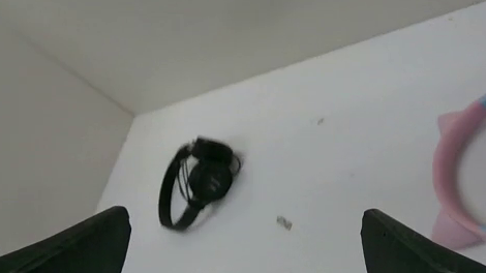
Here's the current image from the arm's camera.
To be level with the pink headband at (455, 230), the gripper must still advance 5 inches.
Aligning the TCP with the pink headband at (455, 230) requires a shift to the right.
